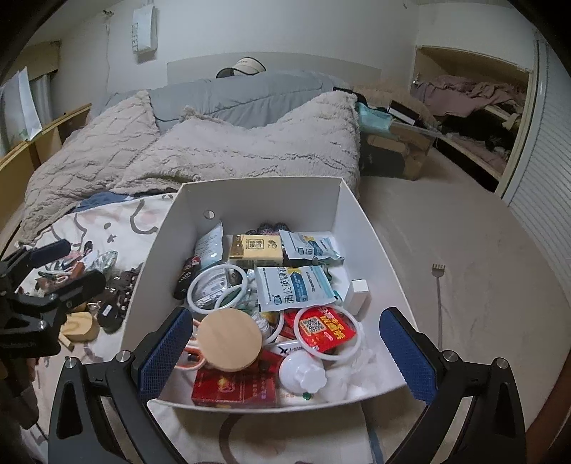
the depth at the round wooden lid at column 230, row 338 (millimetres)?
200mm

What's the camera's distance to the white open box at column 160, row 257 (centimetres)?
24cm

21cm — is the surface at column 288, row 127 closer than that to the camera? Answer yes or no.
no

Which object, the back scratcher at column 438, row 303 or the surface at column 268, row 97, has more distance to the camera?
the surface at column 268, row 97

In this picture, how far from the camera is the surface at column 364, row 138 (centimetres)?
54cm

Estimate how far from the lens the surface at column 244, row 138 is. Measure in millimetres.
524mm

